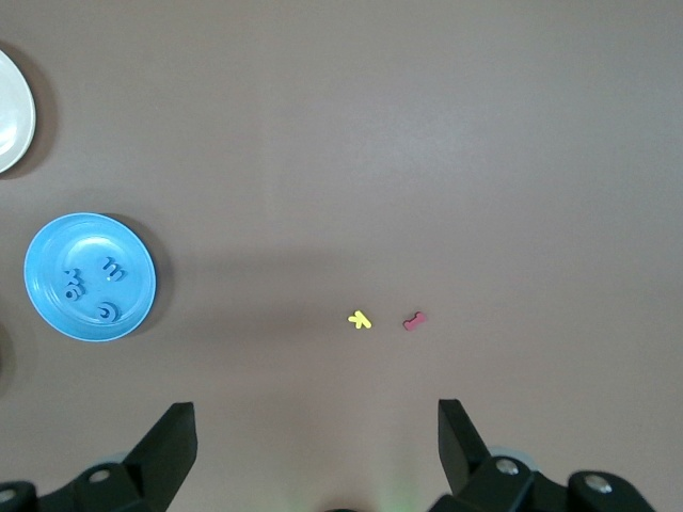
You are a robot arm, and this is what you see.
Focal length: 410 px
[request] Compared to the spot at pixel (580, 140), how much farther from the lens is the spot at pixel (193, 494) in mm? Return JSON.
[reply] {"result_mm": 106}
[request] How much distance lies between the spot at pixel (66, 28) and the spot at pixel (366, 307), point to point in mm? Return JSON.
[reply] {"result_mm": 590}
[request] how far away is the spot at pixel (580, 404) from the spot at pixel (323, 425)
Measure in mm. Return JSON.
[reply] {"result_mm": 418}
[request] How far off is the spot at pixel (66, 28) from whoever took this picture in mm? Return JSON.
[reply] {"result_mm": 579}
